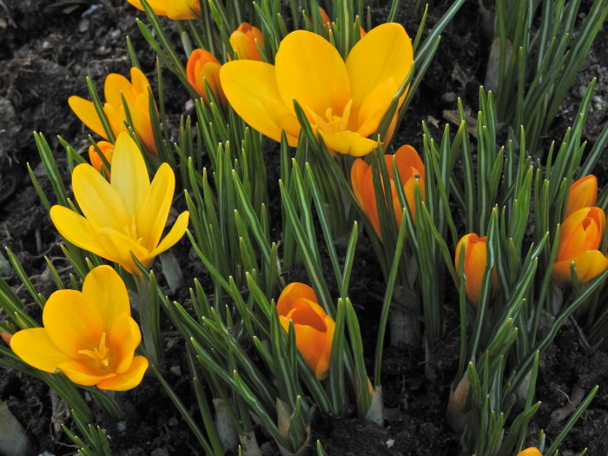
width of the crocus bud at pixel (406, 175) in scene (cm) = 2.5
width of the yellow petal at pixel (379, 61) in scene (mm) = 20
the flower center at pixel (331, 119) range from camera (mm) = 374
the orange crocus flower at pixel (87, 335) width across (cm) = 4.0
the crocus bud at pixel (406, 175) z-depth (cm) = 38.4
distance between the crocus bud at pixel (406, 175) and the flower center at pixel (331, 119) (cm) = 3.2
